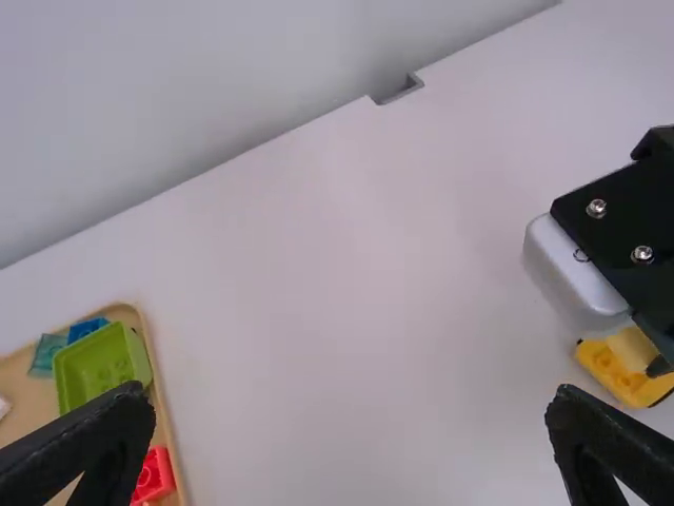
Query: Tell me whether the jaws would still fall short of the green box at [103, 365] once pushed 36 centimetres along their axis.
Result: no
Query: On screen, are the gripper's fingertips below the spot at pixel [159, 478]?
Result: no
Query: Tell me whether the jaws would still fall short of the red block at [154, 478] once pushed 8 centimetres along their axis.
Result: yes
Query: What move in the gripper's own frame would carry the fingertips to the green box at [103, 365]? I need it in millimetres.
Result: left: 209, then down: 166, then forward: 204
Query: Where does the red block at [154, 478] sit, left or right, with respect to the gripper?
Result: left
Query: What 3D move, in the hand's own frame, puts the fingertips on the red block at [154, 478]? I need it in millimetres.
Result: left: 141, then down: 204, then forward: 126
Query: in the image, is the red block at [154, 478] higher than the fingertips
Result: no
